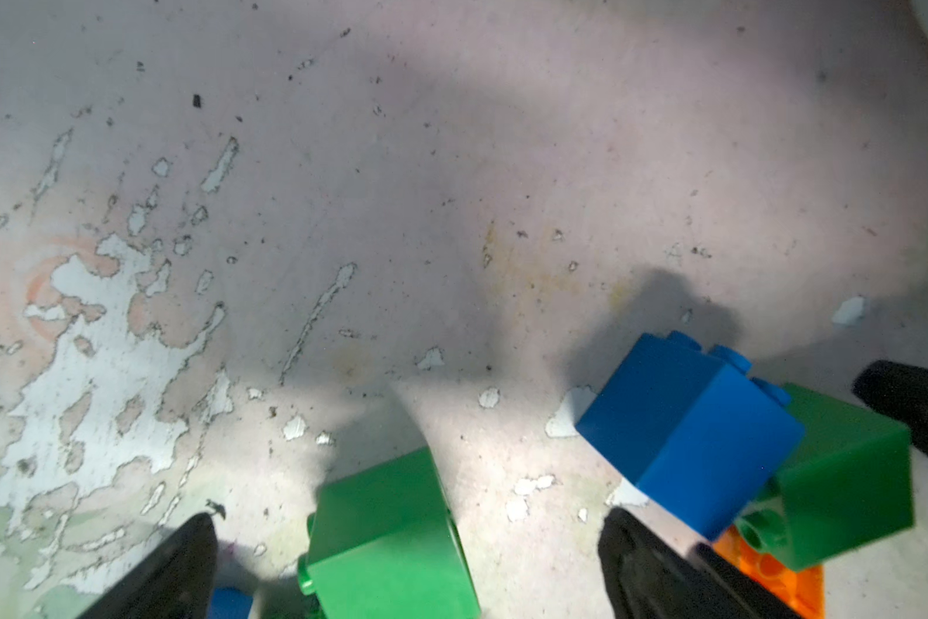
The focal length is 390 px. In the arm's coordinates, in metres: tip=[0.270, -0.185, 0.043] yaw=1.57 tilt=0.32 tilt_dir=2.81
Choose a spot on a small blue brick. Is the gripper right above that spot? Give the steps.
Small blue brick: at (696, 432)
Where the gripper would land: (396, 463)
Offset right in the image ≈ 0.077 m
Offset up in the image ≈ 0.015 m
Image right, in the arm's axes = (cos(yaw), sin(yaw)) = (cos(1.57), sin(1.57)) = (0.001, 1.000)
Image up, in the arm's axes = (-sin(yaw), cos(yaw)) = (-1.000, 0.001)
Move = offset right × image right + offset up × image up = 0.077 × (0.001, 1.000) + 0.015 × (-1.000, 0.001) = (-0.015, 0.077) m
Target = tip + move = (0.270, -0.185) + (-0.015, 0.077) = (0.255, -0.108) m
Length of the move = √((-0.015)² + 0.077²) = 0.078 m
Lined up (within 0.02 m)? 0.078 ≥ 0.02, so no
